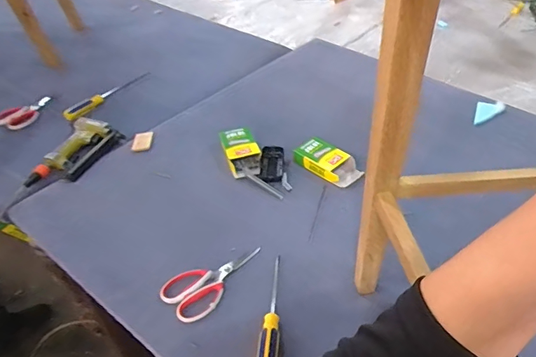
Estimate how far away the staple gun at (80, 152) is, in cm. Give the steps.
Edges: (28, 187), (105, 122)
Real size across the view ≈ 24.3 cm
Size in the image = sqrt((105 - 28)^2 + (187 - 122)^2) = 101 px
Focal length ≈ 450 px
Depth = focal length * real size / size in the image = 450 * 24.3 / 101 = 108.3 cm
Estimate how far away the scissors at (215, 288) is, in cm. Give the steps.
Edges: (163, 285), (258, 253)
Real size across the view ≈ 18.2 cm
Size in the image = sqrt((258 - 163)^2 + (285 - 253)^2) = 100 px
Depth = focal length * real size / size in the image = 450 * 18.2 / 100 = 81.9 cm
